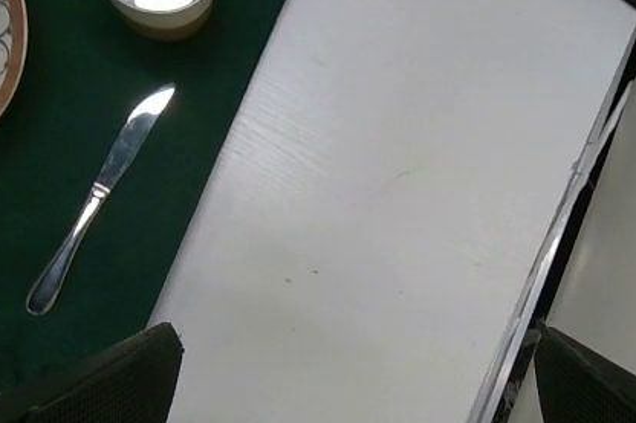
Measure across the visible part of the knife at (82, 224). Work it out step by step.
Real size ~ 18.4 cm
Opposite edges: (32, 314), (161, 87)
Size in pixels = sqrt((161 - 32)**2 + (314 - 87)**2) = 261 px
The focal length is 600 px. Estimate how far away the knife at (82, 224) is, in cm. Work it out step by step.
Depth = focal length * real size / size in pixels = 600 * 18.4 / 261 = 42.3 cm
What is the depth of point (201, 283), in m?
0.45
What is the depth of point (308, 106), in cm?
46.9
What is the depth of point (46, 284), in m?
0.41
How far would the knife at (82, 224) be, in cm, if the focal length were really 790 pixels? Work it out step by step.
Depth = focal length * real size / size in pixels = 790 * 18.4 / 261 = 55.7 cm
